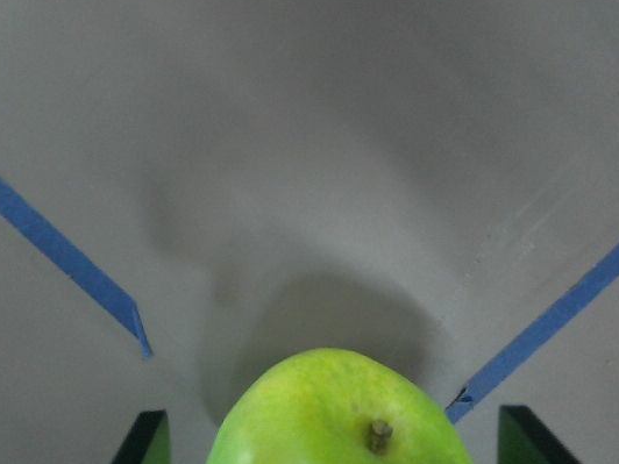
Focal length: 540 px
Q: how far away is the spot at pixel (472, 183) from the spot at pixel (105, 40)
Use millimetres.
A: 137
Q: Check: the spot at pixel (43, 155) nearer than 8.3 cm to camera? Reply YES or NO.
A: NO
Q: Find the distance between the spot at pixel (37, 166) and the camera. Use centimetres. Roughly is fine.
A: 18
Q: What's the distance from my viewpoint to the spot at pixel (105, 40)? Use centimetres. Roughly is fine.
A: 18
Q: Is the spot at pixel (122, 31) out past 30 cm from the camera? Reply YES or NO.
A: NO
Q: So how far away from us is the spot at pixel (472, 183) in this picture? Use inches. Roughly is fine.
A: 8
